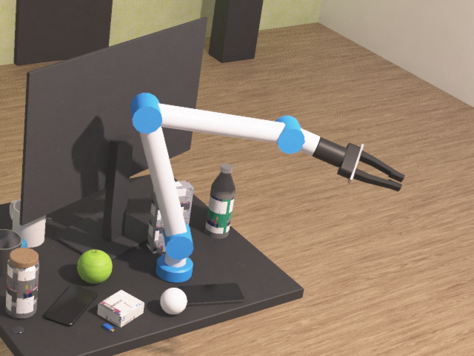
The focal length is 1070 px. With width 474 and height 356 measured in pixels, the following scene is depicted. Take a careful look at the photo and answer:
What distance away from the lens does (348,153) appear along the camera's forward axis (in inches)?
98.78

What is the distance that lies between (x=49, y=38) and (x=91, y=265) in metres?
2.897

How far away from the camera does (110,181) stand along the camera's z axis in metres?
2.546

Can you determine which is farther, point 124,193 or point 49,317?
point 124,193

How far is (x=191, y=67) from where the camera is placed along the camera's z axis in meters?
2.661

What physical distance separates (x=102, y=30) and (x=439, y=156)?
1.764 metres

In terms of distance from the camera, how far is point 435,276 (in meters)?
3.939

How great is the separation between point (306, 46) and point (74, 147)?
3604 mm

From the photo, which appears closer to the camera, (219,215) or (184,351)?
(219,215)

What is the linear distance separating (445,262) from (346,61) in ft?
6.482

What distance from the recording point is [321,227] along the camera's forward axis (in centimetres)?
414.1

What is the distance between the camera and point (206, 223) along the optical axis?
272.8cm

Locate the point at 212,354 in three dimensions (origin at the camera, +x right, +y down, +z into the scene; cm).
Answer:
(-7.6, 55.2, 334.7)

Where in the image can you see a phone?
(212,294)

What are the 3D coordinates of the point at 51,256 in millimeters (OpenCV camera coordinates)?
(-443, 187, 2545)

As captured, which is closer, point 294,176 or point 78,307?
point 78,307

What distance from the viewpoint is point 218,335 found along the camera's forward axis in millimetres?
3436

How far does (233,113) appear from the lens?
496.2 cm
